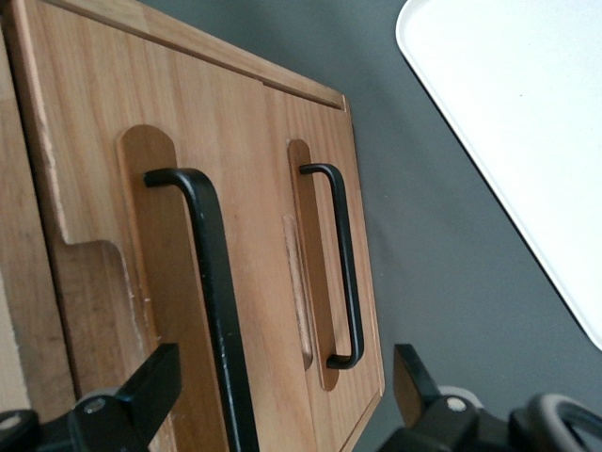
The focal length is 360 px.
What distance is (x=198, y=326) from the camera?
0.177 meters

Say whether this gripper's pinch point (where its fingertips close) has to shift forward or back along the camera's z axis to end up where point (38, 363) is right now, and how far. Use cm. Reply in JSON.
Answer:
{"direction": "back", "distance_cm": 3.0}

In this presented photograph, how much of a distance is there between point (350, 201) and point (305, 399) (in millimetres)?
195

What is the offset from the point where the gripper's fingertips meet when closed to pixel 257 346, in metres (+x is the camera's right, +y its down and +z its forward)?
(-0.020, 0.021, 0.071)

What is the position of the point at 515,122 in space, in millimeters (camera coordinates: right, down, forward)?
(190, -93, 323)

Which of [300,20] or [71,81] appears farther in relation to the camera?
[300,20]

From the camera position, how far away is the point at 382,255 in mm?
409

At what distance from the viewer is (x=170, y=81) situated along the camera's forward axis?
18.2cm

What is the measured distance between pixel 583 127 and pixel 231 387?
33.9 centimetres

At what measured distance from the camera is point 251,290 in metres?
0.226

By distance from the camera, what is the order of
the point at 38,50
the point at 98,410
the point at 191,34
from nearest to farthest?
the point at 98,410
the point at 38,50
the point at 191,34

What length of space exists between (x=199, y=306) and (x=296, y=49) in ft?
1.132

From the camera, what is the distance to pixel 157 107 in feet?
0.568

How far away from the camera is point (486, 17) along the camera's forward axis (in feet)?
1.057

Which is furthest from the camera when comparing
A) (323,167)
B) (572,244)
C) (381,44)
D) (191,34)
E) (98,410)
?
(381,44)

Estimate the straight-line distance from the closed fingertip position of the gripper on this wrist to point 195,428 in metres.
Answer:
0.061

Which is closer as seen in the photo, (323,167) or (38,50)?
(38,50)

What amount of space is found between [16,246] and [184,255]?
66 millimetres

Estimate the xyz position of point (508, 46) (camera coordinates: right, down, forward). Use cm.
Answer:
(18.0, -15.9, 31.8)

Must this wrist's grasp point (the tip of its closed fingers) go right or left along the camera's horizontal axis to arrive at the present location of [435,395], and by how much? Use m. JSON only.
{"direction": "right", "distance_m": 0.047}

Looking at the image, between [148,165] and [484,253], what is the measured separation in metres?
0.318

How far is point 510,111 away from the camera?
0.324m

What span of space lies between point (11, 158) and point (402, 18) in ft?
1.144

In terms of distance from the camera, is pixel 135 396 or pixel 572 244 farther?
pixel 572 244

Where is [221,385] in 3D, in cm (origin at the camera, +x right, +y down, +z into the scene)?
(-3.5, 6.7, 15.2)

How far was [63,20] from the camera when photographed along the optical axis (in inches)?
5.46

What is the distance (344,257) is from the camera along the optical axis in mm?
286
